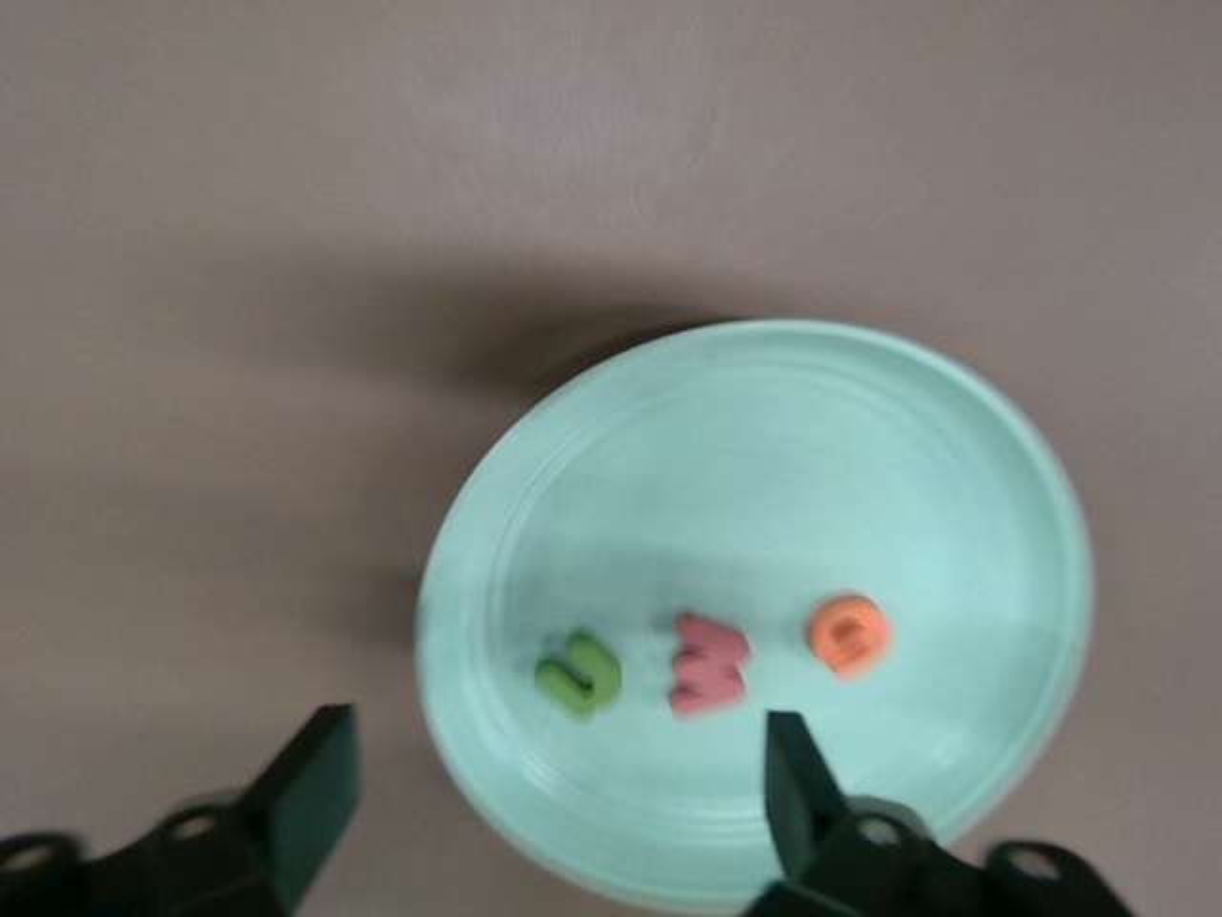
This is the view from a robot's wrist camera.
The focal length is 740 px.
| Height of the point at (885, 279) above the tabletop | 0.0 cm |
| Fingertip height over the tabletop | 7.6 cm |
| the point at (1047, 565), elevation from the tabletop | 1.8 cm |
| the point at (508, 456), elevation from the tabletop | 2.5 cm |
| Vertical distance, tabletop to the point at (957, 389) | 1.8 cm |
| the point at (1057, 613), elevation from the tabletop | 2.0 cm |
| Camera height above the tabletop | 21.5 cm |
